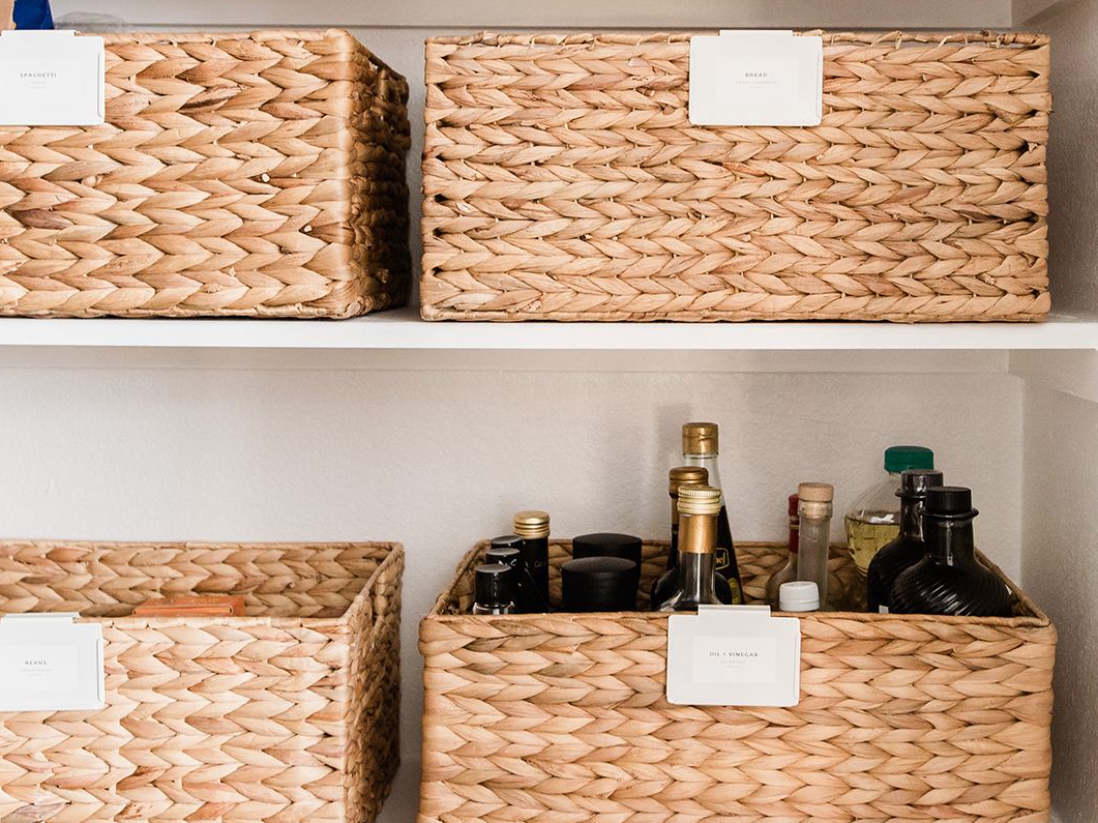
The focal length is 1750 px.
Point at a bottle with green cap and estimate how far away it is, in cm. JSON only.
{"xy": [879, 513], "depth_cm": 156.2}
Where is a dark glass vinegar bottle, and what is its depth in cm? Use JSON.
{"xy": [904, 539], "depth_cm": 145.2}
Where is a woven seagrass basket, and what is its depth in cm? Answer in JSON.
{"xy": [736, 774], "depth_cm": 133.5}
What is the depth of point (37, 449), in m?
1.674
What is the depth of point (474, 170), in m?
1.353
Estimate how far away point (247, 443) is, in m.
1.671
